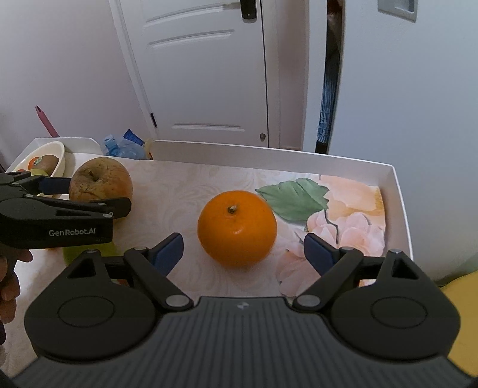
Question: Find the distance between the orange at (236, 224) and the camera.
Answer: The camera is 5.9 in from the orange at (236, 224).

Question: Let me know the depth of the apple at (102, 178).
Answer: I'd estimate 7.2 in.

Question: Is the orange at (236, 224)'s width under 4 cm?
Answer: Nope

